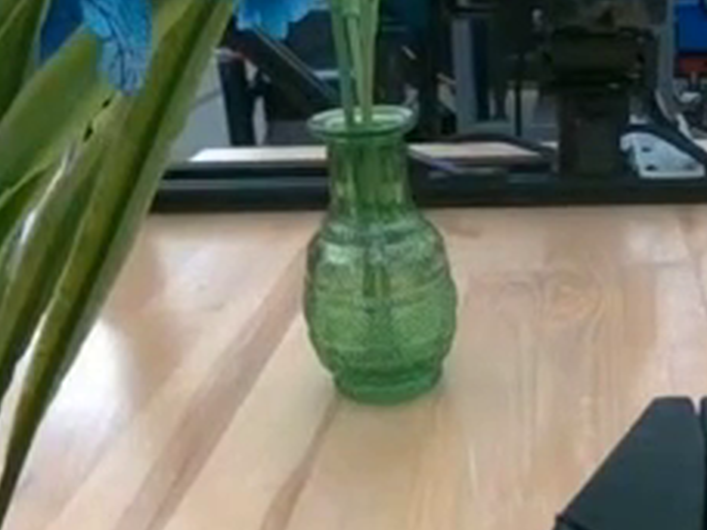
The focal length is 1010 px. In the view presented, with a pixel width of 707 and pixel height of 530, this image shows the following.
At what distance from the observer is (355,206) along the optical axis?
1.536ft

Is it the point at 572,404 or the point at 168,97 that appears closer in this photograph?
the point at 168,97

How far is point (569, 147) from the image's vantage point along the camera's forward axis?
0.73 m

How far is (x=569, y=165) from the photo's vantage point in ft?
2.44

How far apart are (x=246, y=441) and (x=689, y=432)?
396 mm

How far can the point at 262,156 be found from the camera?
873mm

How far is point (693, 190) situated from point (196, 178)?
38.3 cm

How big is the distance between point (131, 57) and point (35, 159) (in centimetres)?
3.0

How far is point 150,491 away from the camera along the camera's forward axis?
0.45m

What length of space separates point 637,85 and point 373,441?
0.38 metres

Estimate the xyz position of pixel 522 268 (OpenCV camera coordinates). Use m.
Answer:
(0.107, 0.002, 0.629)

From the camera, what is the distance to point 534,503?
1.300 ft

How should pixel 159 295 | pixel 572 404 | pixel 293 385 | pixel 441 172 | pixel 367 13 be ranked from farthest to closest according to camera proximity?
pixel 441 172 > pixel 159 295 > pixel 293 385 > pixel 572 404 > pixel 367 13

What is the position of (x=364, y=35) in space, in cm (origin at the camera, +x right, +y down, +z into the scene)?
(0.6, -9.5, 42.6)

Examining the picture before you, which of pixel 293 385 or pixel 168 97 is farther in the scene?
pixel 293 385

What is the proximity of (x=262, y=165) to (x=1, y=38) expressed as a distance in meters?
0.73

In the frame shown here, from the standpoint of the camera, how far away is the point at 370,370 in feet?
1.57

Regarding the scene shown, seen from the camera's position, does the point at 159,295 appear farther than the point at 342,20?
Yes

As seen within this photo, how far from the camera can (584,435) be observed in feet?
1.44

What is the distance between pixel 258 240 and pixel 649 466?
65.4cm

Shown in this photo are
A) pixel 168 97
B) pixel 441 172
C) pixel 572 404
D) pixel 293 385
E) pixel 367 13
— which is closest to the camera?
pixel 168 97

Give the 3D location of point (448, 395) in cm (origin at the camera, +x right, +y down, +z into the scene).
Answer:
(4.7, 6.3, 48.8)

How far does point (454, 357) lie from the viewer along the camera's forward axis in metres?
0.53
